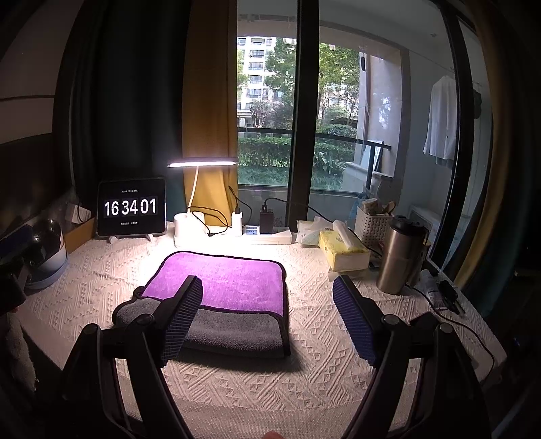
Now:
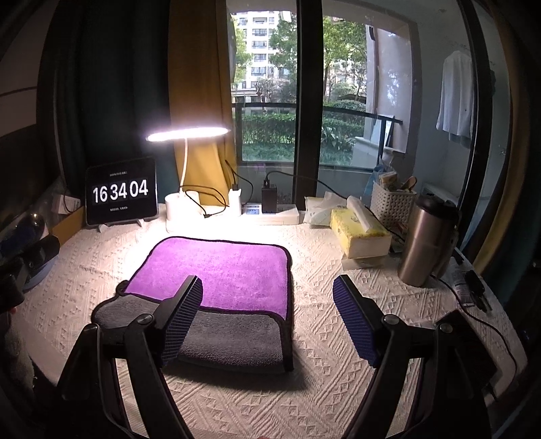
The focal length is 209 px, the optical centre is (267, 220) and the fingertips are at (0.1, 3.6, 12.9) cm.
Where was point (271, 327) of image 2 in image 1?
[271, 323]
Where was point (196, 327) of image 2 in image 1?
[209, 323]
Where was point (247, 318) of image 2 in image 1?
[251, 316]
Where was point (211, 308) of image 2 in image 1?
[221, 309]
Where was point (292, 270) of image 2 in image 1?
[286, 281]
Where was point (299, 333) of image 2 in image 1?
[294, 328]
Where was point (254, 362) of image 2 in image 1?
[260, 347]
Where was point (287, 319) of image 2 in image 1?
[284, 318]
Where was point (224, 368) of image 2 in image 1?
[235, 353]
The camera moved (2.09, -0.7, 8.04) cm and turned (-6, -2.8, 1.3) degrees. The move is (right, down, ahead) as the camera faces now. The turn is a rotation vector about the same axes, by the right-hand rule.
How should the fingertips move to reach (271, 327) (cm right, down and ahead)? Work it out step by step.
Match in image 1: (271, 323)
Lens distortion: small
Without the rotation = (271, 323) rotated by (6, 2.8, -1.3) degrees = (283, 297)
Shift in y = 297 - 327 = -30 px
Pixels from centre = 297 - 220 = 77 px
Depth = (focal length × move down - pixels from centre × move ahead) / shift = (209 × (-0.7) - 77 × 8.04) / (-30) = (-146.3 - 619.08) / (-30) = -765.38 / (-30) = 25.5 cm
Right of the camera ≈ 0.4 cm
Down from the camera ≈ 14.4 cm
Offset = (right, down, depth) - fingertips = (0.4, 14.4, 25.5) - (0.1, 3.6, 12.9) = (0.3, 10.8, 12.6) cm
If I closed now, would that point be between the fingertips? no
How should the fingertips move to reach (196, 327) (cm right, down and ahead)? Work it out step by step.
Match in image 1: (209, 323)
Lens distortion: significant, but it mostly cancels in the depth
Without the rotation = (209, 323) rotated by (6, 2.8, -1.3) degrees = (224, 297)
Shift in y = 297 - 327 = -30 px
Pixels from centre = 297 - 220 = 77 px
Depth = (focal length × move down - pixels from centre × move ahead) / shift = (209 × (-0.7) - 77 × 8.04) / (-30) = (-146.3 - 619.08) / (-30) = -765.38 / (-30) = 25.5 cm
Right of the camera ≈ -10.1 cm
Down from the camera ≈ 15.1 cm
Offset = (right, down, depth) - fingertips = (-10.1, 15.1, 25.5) - (0.1, 3.6, 12.9) = (-10.2, 11.5, 12.6) cm
If I closed now, would that point be between the fingertips? no
